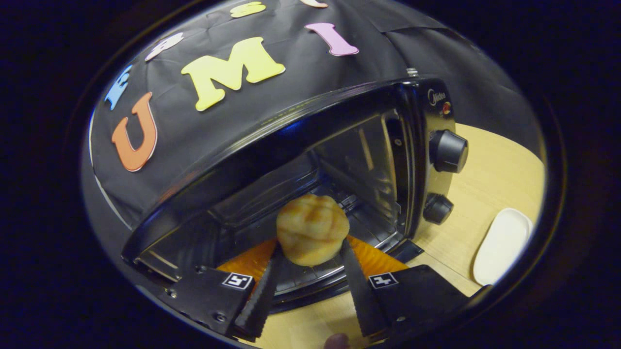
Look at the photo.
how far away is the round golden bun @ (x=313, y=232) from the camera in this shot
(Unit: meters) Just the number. 0.122
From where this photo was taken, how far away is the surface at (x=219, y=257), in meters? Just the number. 0.172
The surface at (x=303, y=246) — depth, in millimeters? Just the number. 119
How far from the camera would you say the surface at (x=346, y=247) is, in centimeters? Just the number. 11.9
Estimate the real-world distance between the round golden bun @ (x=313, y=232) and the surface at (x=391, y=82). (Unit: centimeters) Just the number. 13.7
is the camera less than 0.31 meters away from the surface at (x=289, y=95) no
